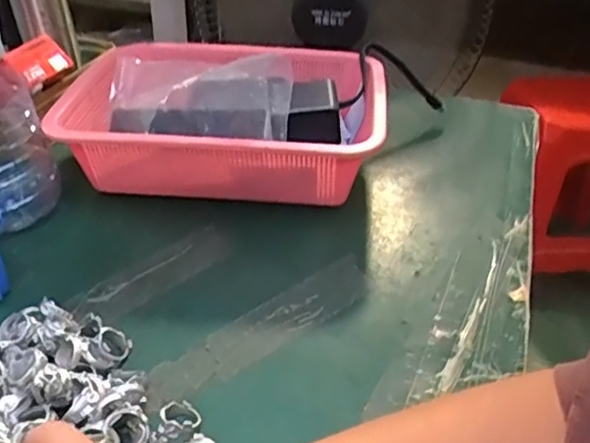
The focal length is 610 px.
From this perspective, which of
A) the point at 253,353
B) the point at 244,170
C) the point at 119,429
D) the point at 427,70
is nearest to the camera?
the point at 119,429

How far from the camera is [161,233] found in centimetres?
52.4

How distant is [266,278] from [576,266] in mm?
1244

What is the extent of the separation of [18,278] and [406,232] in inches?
12.71

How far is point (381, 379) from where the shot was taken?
16.01 inches

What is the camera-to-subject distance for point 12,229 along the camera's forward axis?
0.529 m

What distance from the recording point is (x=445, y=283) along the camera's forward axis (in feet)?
1.567

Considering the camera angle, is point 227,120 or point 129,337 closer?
point 129,337

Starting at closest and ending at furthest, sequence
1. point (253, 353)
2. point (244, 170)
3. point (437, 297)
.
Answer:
point (253, 353)
point (437, 297)
point (244, 170)

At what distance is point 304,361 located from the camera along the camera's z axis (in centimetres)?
41.5

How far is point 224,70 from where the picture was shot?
1.913ft

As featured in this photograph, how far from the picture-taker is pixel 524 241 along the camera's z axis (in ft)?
1.722

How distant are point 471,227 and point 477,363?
15.6 centimetres

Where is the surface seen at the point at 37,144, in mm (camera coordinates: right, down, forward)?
(-234, -70, 550)

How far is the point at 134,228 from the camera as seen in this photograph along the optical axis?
20.81 inches

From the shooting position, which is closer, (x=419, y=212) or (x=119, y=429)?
(x=119, y=429)

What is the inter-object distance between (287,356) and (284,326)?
2.9 cm

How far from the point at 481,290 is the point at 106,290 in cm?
29.3

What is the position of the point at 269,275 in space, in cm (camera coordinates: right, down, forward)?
(-2.1, 4.4, 49.0)

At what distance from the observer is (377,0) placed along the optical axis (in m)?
0.765

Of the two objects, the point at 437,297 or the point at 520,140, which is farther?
the point at 520,140

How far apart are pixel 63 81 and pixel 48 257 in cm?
21.6

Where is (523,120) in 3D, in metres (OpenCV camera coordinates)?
(0.253, -0.111, 0.669)
